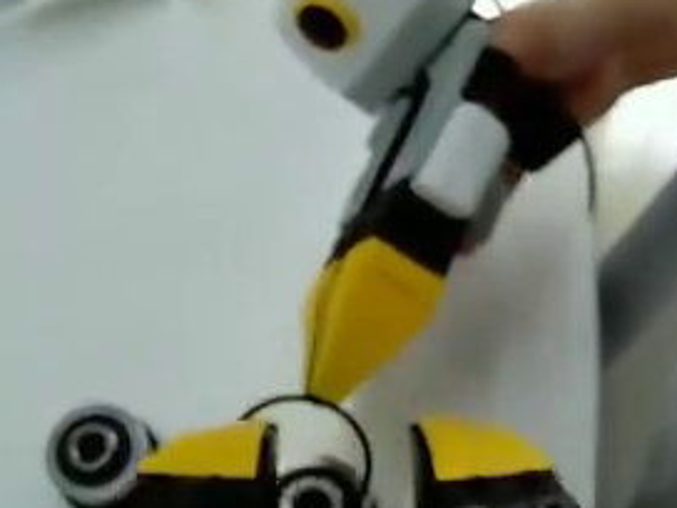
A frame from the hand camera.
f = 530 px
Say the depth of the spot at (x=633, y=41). Somewhere near 0.201 metres.
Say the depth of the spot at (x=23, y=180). Somewhere near 0.329 metres.
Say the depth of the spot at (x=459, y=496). Somewhere near 0.082 metres.
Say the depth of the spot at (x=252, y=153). Somewhere near 0.343 metres.
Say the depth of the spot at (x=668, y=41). Somewhere near 0.199 metres.
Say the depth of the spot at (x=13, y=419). Somewhere near 0.194 metres.
